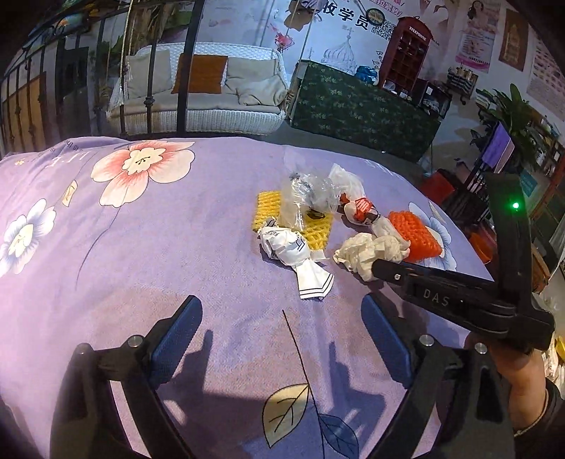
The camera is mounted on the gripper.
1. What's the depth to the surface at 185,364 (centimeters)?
Estimated at 12.0cm.
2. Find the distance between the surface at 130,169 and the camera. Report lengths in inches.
Around 8.9in.
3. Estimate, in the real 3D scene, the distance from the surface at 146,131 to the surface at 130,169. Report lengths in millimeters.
Roughly 1047mm in a straight line.
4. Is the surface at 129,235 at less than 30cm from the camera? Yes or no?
Yes
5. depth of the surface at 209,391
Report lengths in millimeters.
112mm or so.
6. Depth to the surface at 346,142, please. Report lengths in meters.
It's roughly 2.093m from the lens.
